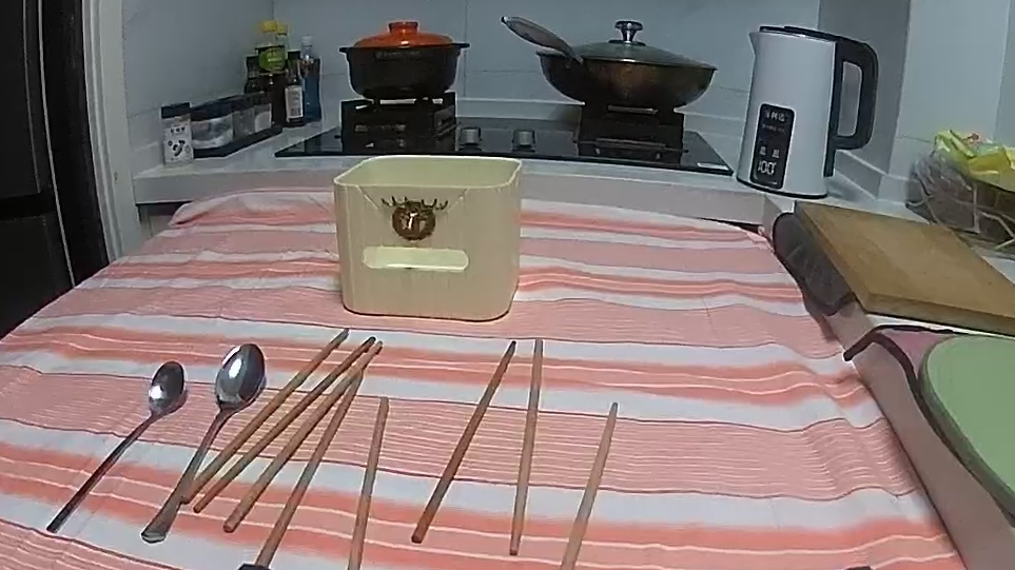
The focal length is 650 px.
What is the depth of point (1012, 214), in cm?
70.5
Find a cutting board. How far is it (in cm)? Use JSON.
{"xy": [908, 269], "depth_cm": 54.1}
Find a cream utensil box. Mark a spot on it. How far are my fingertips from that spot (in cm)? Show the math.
Where the fingertips would meet: pixel (558, 554), depth ≈ 12.9 cm
Cream utensil box: pixel (427, 230), depth ≈ 53.5 cm
Ahead = object depth - fingertip depth = 53.5 - 12.9 = 40.6 cm
Right of the fingertips ≈ -10.8 cm
Down from the fingertips ≈ -16.1 cm
Total distance = √(ahead² + right² + down²) = √(40.6² + (-10.8)² + (-16.1)²) = 45.0 cm
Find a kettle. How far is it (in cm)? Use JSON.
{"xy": [789, 140], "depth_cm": 80.4}
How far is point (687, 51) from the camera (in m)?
1.264
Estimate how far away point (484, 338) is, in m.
0.546
